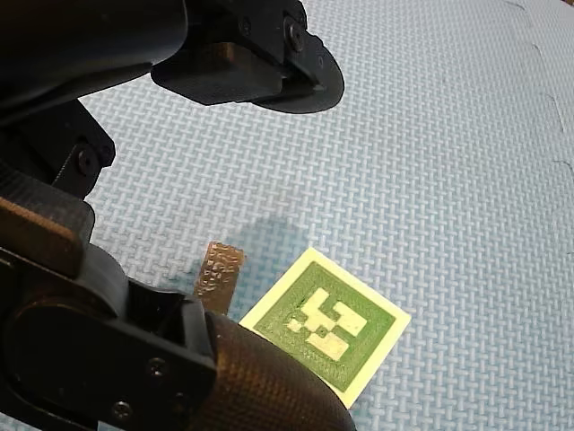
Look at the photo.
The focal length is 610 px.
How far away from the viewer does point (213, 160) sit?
Depth: 8.9 inches.
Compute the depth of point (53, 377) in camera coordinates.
That's 3.2 inches.
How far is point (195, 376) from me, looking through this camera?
Roughly 3.2 inches from the viewpoint.
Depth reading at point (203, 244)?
Somewhere near 8.0 inches.
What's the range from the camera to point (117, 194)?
Point (117, 194) sits about 8.3 inches away.
